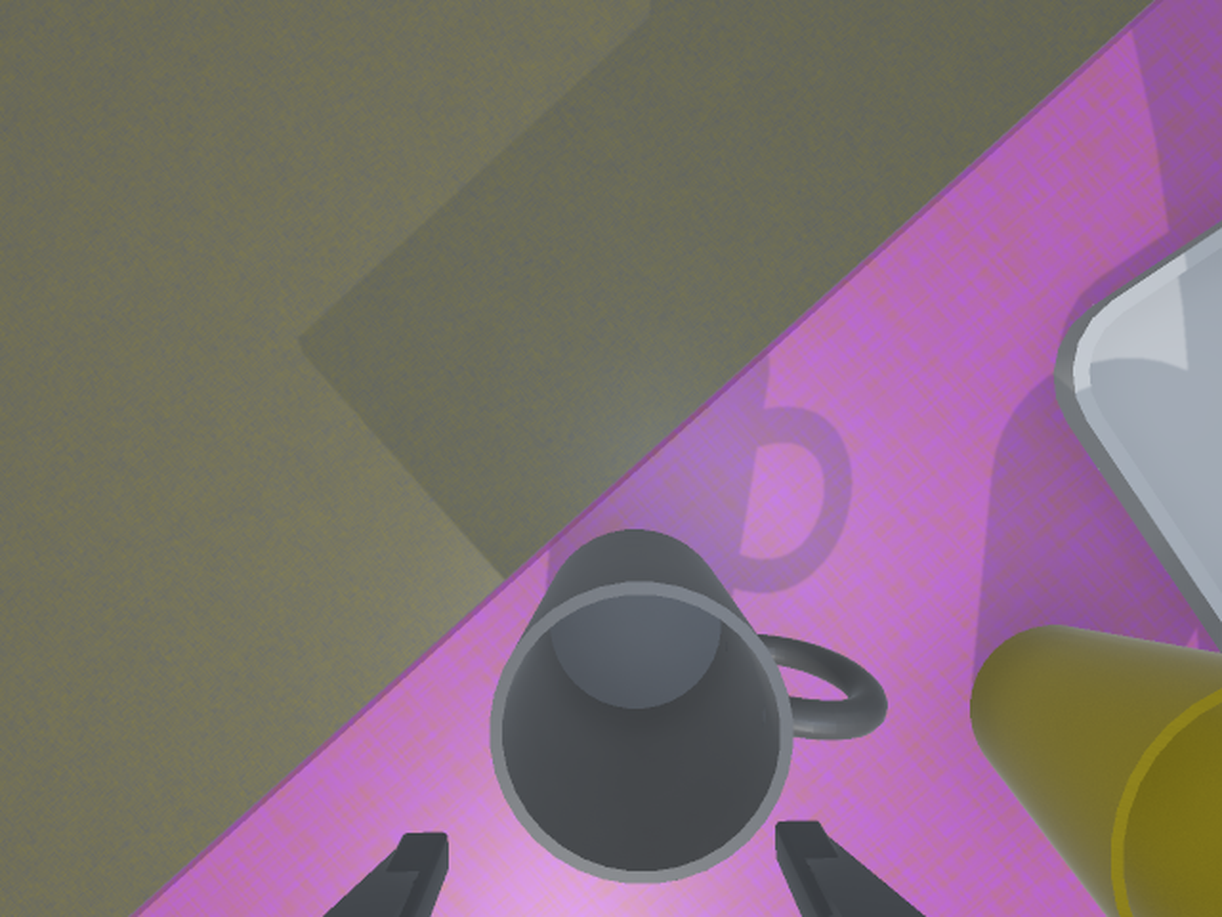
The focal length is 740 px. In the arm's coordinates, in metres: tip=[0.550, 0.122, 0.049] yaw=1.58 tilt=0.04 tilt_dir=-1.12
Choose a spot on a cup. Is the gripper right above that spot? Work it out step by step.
Cup: at (1095, 755)
Spot straight below the gripper: (619, 642)
Offset right in the picture ≈ 0.126 m
Offset up in the picture ≈ -0.011 m
Picture right, in the arm's axes = (cos(yaw), sin(yaw)) = (cos(1.58), sin(1.58)) = (-0.009, 1.000)
Picture up, in the arm's axes = (-sin(yaw), cos(yaw)) = (-1.000, -0.009)
Move = offset right * picture right + offset up * picture up = 0.126 * (-0.009, 1.000) + (-0.011) * (-1.000, -0.009) = (0.010, 0.126) m
Target = tip + move = (0.550, 0.122) + (0.010, 0.126) = (0.560, 0.248) m
Distance to move = sqrt(0.010^2 + 0.126^2) = 0.126 m
Lined up (within 0.02 m)? 0.126 >= 0.02, so no
